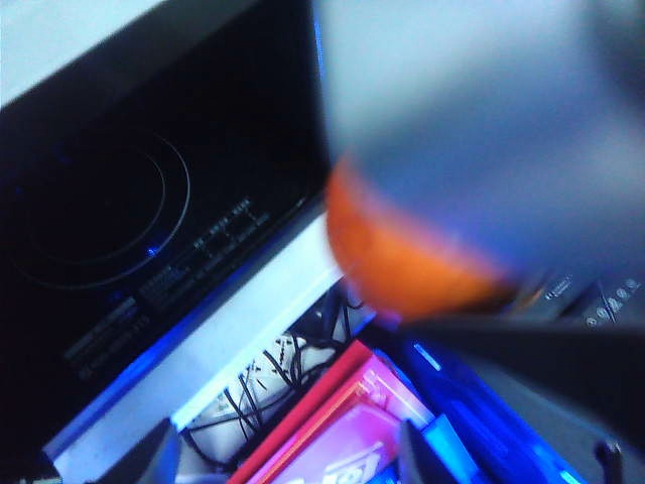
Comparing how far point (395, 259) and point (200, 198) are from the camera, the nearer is point (395, 259).
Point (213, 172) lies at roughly 15 inches from the camera.
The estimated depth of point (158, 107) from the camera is 17 inches.
